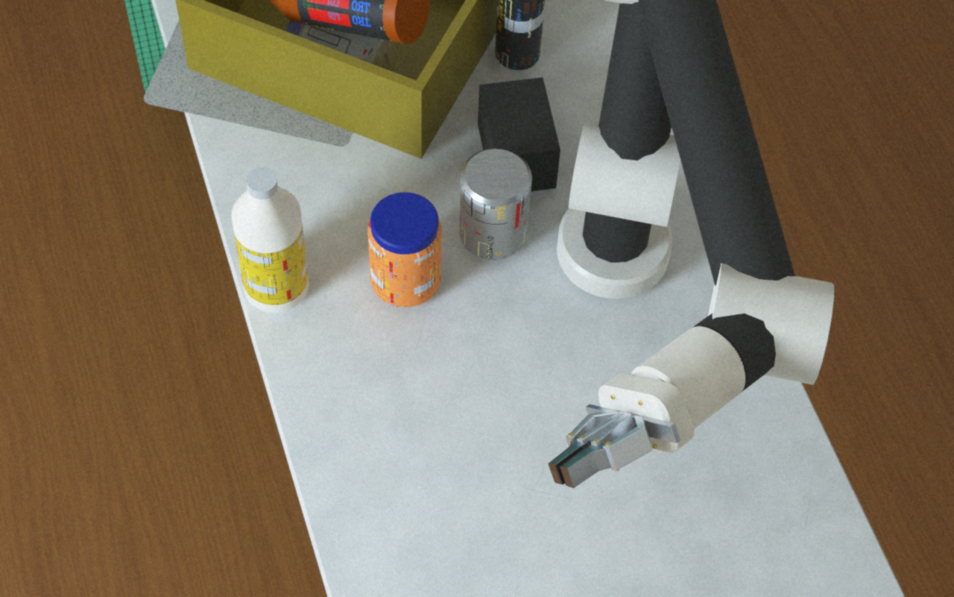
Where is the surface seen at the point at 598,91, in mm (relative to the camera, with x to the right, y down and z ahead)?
(140, -240, 1977)

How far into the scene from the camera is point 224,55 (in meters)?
1.92

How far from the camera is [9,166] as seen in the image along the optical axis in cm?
284.0

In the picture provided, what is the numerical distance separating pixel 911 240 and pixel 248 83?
4.292ft

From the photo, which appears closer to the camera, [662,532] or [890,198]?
[662,532]

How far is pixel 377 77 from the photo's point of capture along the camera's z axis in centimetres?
183.0

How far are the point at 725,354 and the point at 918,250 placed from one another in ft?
4.70

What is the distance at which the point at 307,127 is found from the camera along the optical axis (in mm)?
1938

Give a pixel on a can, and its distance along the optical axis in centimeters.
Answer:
[494, 203], 175.9 centimeters

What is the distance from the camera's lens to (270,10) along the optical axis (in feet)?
6.64

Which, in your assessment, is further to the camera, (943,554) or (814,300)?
(943,554)

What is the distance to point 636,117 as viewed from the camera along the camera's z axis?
1667mm

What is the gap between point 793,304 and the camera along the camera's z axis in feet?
4.91

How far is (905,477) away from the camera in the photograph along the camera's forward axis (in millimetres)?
2579

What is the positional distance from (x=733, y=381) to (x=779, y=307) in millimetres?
82

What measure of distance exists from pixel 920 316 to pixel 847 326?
0.402 ft

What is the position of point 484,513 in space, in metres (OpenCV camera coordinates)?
(0.008, 0.213, 1.692)

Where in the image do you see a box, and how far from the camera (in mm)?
(521, 126), 1855 mm

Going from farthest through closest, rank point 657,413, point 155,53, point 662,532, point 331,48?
1. point 155,53
2. point 331,48
3. point 662,532
4. point 657,413
